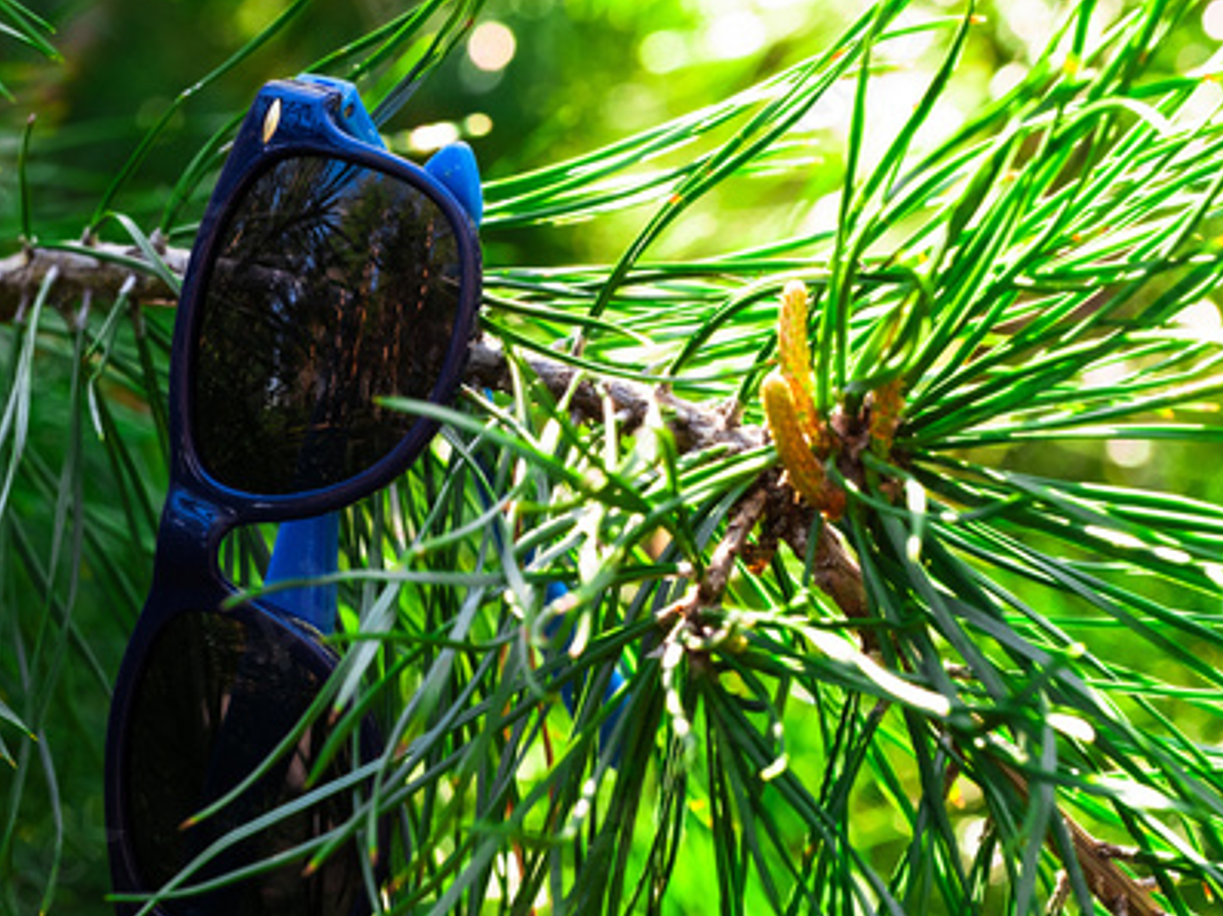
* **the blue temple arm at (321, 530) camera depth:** 32.2 centimeters
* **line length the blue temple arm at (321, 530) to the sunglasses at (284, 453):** 1.6 centimeters
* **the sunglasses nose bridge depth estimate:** 31.2 centimeters
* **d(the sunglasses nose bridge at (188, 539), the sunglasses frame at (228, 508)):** 0.8 centimeters
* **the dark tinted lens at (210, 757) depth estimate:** 32.3 centimeters
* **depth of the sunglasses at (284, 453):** 31.3 centimeters
